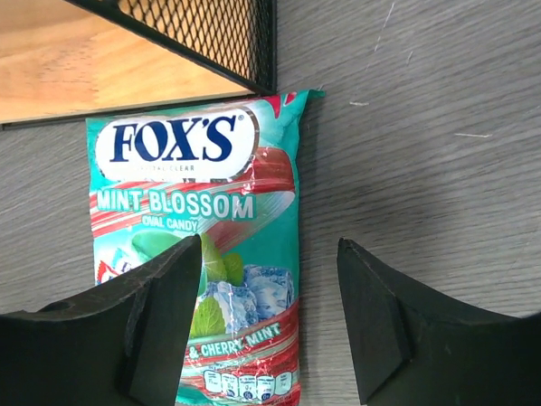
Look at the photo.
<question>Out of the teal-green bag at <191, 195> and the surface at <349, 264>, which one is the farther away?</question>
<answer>In this photo, of the teal-green bag at <191, 195> and the surface at <349, 264>, the more distant one is the teal-green bag at <191, 195>.</answer>
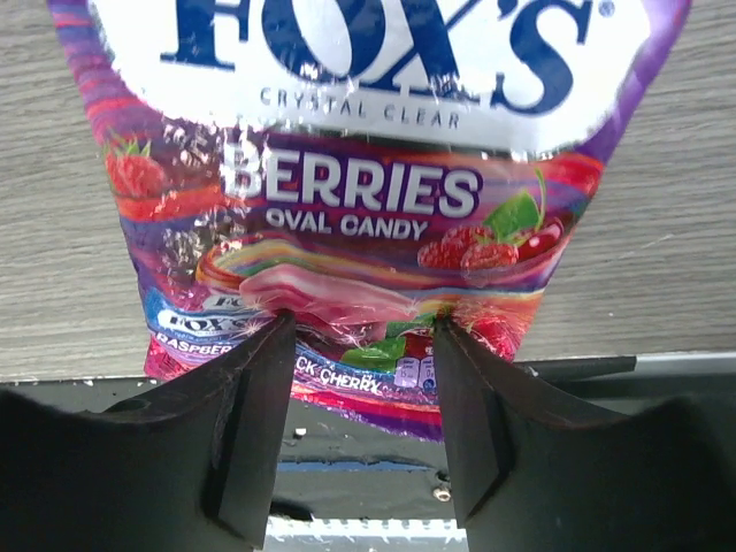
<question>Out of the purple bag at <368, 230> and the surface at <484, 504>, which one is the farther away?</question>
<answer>In this photo, of the purple bag at <368, 230> and the surface at <484, 504>, the more distant one is the purple bag at <368, 230>.</answer>
